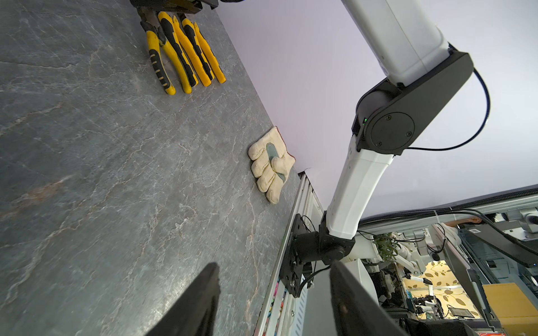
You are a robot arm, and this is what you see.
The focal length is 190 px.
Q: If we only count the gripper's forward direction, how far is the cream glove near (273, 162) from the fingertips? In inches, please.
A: 14.9 in
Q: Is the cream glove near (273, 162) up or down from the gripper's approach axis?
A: down
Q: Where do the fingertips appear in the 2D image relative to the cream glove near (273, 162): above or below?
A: below
